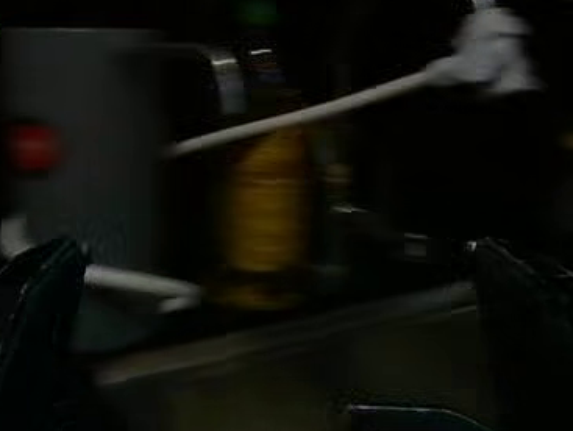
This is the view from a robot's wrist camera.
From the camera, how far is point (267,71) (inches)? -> It's roughly 20.0 in from the lens.
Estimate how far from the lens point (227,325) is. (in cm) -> I'd estimate 53.1 cm.
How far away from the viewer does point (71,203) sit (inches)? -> 17.0 in or so.
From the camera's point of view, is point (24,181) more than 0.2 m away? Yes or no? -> Yes
